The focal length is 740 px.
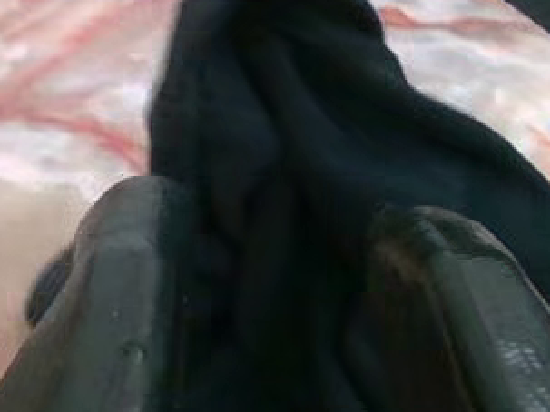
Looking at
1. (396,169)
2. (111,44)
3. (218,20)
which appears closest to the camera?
(218,20)

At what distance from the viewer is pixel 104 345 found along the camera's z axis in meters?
0.063

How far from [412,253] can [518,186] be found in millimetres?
119

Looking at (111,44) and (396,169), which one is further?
(111,44)

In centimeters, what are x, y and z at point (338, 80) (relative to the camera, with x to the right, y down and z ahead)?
(1.3, -2.6, 15.6)

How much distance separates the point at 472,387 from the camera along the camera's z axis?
66mm

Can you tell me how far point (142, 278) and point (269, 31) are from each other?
0.281 ft

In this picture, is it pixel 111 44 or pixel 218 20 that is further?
pixel 111 44

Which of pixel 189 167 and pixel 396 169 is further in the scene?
pixel 396 169

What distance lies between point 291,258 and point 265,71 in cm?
3.7

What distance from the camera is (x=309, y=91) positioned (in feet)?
0.498

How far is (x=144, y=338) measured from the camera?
0.213 feet

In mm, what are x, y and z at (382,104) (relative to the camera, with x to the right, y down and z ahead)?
(23, -22, 161)

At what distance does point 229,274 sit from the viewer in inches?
5.74

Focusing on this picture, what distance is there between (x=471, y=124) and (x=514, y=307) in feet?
0.370

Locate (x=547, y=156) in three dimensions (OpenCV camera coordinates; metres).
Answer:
(0.112, -0.021, 0.315)

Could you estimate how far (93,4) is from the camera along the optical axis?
0.484 m

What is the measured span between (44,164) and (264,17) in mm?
218

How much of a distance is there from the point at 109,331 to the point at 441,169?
0.123 metres

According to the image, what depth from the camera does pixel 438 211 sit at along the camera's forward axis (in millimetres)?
92

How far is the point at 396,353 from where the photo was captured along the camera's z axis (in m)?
0.085

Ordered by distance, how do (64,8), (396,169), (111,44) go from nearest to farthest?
(396,169) → (111,44) → (64,8)

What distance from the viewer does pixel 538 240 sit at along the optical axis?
202 millimetres
